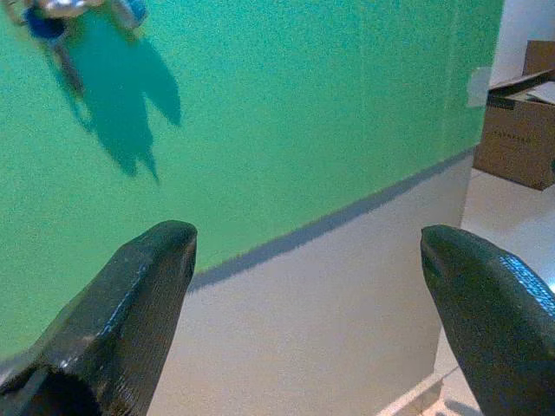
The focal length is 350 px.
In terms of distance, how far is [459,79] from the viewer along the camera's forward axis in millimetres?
372

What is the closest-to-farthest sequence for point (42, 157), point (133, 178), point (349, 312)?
point (42, 157)
point (133, 178)
point (349, 312)

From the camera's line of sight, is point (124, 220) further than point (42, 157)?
Yes

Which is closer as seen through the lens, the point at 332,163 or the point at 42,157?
the point at 42,157

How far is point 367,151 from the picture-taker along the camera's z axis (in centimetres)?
35.0

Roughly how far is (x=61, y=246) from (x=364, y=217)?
0.290 m

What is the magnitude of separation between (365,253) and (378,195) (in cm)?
7.9

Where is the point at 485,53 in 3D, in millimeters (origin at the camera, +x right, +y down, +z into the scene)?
(219, -166, 376)

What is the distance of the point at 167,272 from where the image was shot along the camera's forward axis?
0.260 ft

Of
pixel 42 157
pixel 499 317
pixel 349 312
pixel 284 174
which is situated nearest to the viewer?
pixel 499 317

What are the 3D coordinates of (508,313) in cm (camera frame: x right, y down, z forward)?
(4.3, 2.0, 6.6)

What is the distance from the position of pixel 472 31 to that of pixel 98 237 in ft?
1.292

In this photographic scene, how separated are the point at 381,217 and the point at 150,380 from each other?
367mm

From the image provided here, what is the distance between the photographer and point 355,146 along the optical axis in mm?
339

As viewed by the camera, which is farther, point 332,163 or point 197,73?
point 332,163

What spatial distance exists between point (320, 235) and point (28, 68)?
10.91 inches

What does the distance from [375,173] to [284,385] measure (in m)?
0.310

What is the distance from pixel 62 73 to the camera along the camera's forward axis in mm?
206

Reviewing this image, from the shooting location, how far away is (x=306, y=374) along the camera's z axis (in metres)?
0.493

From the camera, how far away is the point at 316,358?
0.486 meters

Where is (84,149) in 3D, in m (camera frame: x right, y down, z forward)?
(-0.128, -0.038, 0.229)

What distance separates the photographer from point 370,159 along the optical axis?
358 mm

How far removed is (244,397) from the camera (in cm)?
44.5
